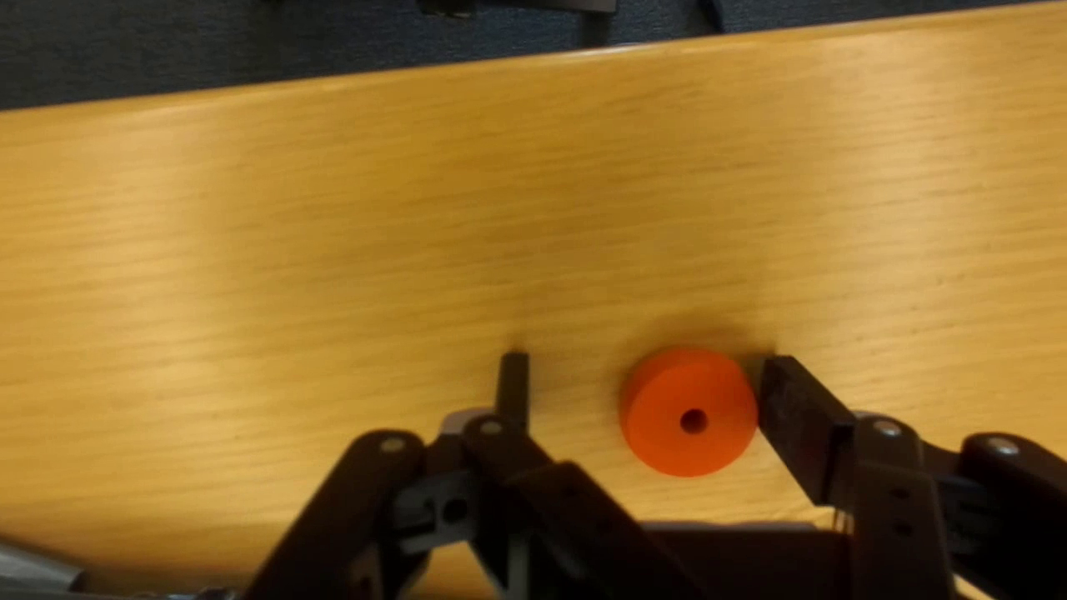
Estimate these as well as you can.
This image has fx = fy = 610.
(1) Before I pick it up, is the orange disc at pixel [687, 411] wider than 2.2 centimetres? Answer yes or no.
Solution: yes
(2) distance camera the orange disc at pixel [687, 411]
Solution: The orange disc at pixel [687, 411] sits about 16.7 centimetres away.
